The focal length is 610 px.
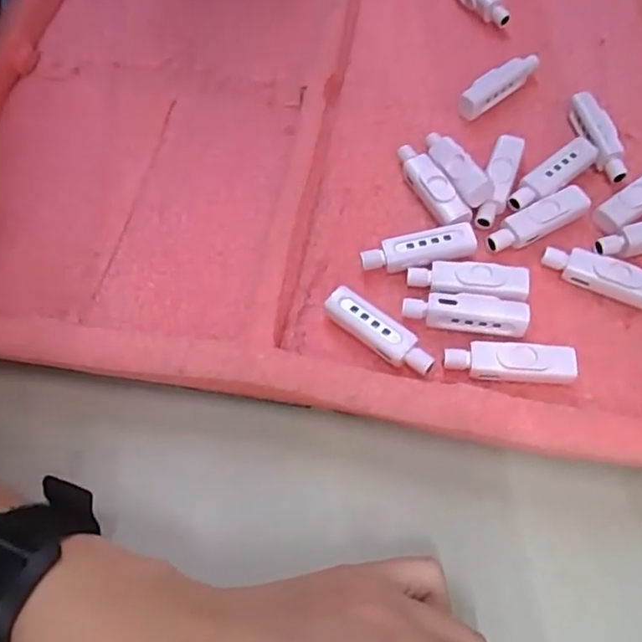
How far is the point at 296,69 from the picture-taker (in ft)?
1.172

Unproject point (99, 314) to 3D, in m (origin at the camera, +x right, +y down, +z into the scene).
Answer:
(-0.107, -0.003, 0.296)

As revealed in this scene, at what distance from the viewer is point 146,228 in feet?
1.053

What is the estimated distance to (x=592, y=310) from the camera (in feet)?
0.945

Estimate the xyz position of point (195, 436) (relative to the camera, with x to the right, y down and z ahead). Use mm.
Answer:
(-58, 53, 283)

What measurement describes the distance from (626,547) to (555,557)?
3.0cm

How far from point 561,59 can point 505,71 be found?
0.161 feet

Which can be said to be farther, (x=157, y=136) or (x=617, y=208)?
(x=157, y=136)

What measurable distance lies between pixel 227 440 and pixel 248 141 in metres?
0.170

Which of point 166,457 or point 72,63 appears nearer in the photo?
point 166,457

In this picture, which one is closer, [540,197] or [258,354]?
[258,354]

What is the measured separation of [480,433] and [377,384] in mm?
47

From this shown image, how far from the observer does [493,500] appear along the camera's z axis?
262 mm

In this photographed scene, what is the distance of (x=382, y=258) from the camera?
0.296 meters

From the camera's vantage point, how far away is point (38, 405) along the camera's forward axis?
11.50 inches

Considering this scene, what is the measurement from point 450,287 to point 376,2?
0.717 ft

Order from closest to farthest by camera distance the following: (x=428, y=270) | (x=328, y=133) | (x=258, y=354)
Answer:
(x=258, y=354)
(x=428, y=270)
(x=328, y=133)

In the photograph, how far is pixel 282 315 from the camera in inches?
11.30

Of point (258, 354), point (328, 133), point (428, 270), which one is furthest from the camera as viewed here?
point (328, 133)

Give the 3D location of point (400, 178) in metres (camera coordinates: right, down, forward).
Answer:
(0.044, -0.078, 0.331)

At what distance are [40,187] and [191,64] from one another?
0.118m

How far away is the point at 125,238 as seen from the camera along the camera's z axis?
318mm

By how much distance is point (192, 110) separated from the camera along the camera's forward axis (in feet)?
1.172
